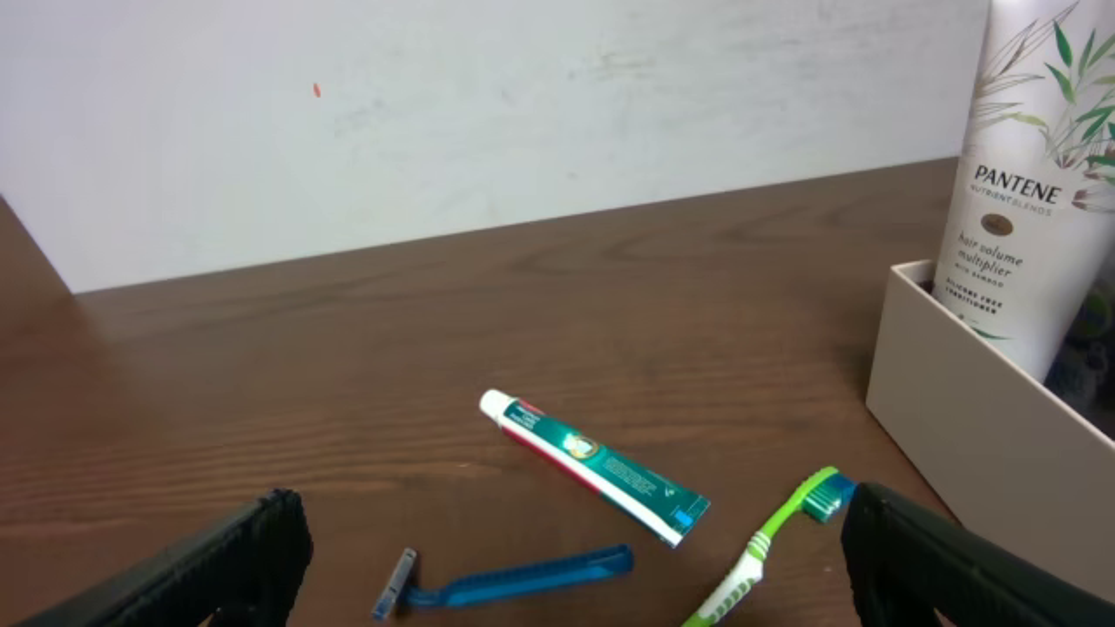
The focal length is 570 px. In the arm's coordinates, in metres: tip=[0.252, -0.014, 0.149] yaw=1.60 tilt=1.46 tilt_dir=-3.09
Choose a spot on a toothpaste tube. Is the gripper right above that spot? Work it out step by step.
Toothpaste tube: pixel (664, 505)
Going straight down, the gripper lands: below the picture
Gap right in the picture ~ 0.032 m
Gap up in the picture ~ 0.121 m
Picture right, in the arm's axes = (cos(yaw), sin(yaw)) = (cos(1.60), sin(1.60)) = (-0.029, 1.000)
Picture up, in the arm's axes = (-sin(yaw), cos(yaw)) = (-1.000, -0.029)
Move = gap right * picture right + gap up * picture up = 0.032 * (-0.029, 1.000) + 0.121 * (-1.000, -0.029) = (-0.122, 0.028) m
Goal = tip + move = (0.252, -0.014) + (-0.122, 0.028) = (0.130, 0.014) m
Length of the move = sqrt((-0.122)**2 + 0.028**2) = 0.125 m
Lined up (within 0.02 m)? 0.125 >= 0.02, so no
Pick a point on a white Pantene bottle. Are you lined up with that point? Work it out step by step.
White Pantene bottle: pixel (1032, 216)
Going straight down, the gripper lands: below the picture
Gap right in the picture ~ 0.174 m
Gap up in the picture ~ 0.135 m
Picture right, in the arm's axes = (cos(yaw), sin(yaw)) = (cos(1.60), sin(1.60)) = (-0.029, 1.000)
Picture up, in the arm's axes = (-sin(yaw), cos(yaw)) = (-1.000, -0.029)
Move = gap right * picture right + gap up * picture up = 0.174 * (-0.029, 1.000) + 0.135 * (-1.000, -0.029) = (-0.140, 0.170) m
Goal = tip + move = (0.252, -0.014) + (-0.140, 0.170) = (0.112, 0.156) m
Length of the move = sqrt((-0.140)**2 + 0.170**2) = 0.220 m
Lined up (within 0.02 m)? 0.220 >= 0.02, so no
